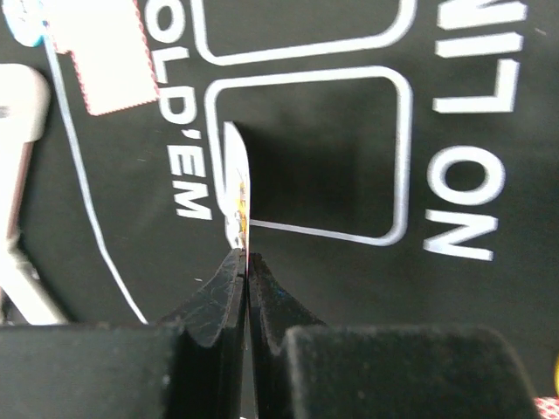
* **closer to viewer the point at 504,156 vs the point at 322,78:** point at 504,156
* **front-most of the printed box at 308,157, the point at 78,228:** printed box at 308,157
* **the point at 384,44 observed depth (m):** 0.137
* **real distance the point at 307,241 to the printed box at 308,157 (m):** 0.041
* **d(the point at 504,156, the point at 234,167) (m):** 0.111
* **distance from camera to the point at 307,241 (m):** 0.181
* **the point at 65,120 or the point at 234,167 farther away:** point at 65,120
